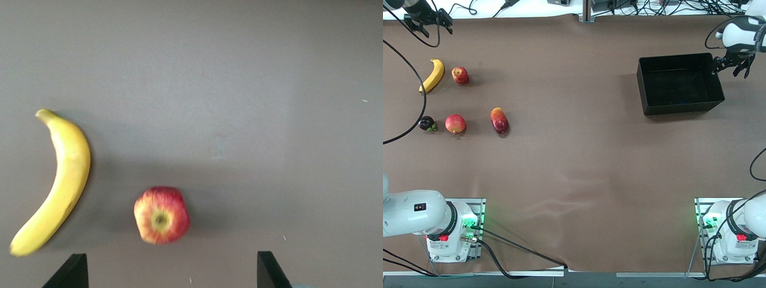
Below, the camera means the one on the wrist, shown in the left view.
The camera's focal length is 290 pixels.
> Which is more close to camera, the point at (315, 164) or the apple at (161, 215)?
The apple at (161, 215).
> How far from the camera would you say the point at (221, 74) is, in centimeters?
39.2 cm.
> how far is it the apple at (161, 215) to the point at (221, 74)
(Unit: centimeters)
20.1 cm.
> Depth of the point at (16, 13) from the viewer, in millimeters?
373 mm.
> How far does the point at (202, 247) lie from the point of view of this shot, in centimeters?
40.6 cm.
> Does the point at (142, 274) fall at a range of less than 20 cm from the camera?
No.
